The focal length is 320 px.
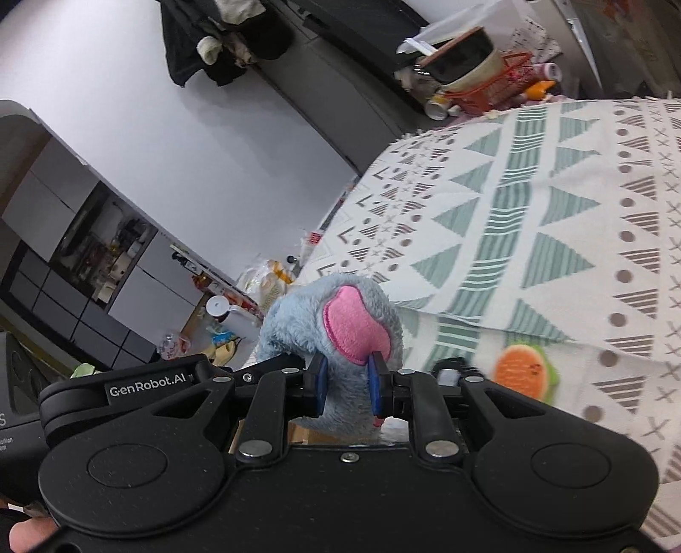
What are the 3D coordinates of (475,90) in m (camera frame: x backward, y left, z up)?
(-0.471, -0.228, 0.345)

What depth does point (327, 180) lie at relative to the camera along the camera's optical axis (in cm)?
166.3

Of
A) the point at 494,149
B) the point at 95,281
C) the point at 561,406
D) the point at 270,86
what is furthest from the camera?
the point at 95,281

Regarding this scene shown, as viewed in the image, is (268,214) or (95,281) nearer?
(268,214)

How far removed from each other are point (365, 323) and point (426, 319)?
0.750ft

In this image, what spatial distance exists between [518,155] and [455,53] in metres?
0.241

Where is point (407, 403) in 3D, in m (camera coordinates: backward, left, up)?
(-0.091, -0.018, -0.037)

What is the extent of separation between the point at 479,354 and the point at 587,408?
121 mm

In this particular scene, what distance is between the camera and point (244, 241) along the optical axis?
4.715ft

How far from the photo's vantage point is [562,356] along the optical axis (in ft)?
0.708

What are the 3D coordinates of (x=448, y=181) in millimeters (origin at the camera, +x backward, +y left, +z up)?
(-474, -159, 159)

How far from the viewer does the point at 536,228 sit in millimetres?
306

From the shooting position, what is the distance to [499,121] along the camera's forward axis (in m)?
0.461

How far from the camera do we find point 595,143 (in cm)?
28.8

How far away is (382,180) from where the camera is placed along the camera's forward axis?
631 mm

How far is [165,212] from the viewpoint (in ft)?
3.979

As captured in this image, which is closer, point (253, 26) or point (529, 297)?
point (529, 297)

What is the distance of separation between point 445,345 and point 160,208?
1.335 m

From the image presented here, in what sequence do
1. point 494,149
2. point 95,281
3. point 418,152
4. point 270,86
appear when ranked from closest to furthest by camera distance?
1. point 494,149
2. point 418,152
3. point 270,86
4. point 95,281

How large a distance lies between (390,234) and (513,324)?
11.32 inches

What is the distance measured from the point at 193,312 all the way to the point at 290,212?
56.87 inches

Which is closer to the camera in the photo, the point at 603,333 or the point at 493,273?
the point at 603,333

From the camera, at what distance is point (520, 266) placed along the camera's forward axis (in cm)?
29.5
